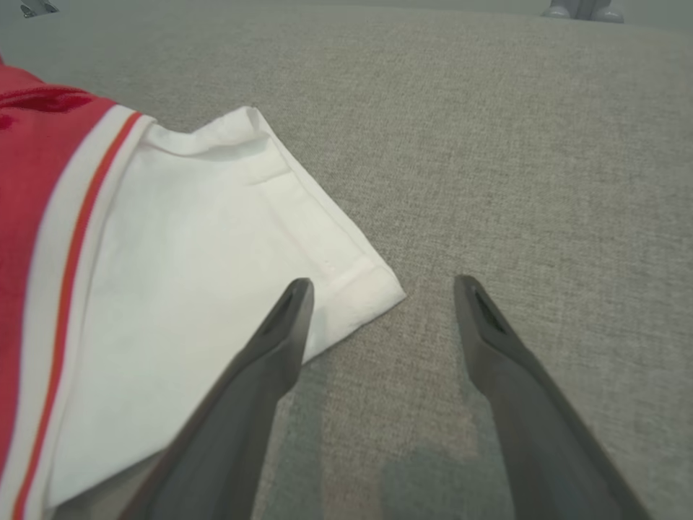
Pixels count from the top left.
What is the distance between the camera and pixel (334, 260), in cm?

approximately 13.1 centimeters

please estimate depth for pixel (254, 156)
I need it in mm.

approximately 163 millimeters

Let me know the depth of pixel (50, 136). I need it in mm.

approximately 136 millimeters

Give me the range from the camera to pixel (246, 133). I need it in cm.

approximately 16.1 centimeters

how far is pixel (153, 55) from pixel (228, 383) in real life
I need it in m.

approximately 0.262 meters

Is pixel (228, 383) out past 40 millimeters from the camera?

yes

